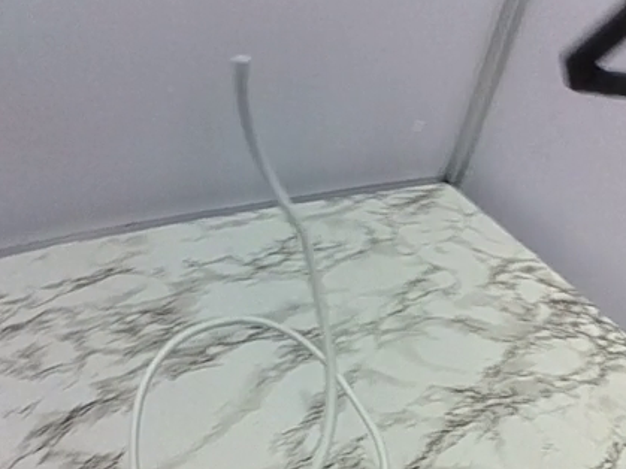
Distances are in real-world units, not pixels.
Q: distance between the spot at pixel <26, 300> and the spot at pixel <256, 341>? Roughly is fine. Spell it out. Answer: twenty-four centimetres
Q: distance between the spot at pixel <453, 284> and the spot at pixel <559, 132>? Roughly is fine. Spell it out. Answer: thirty centimetres
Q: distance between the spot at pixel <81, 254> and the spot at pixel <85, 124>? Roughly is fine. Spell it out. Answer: fourteen centimetres
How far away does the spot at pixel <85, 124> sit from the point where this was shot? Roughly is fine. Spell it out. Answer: fifty-one centimetres
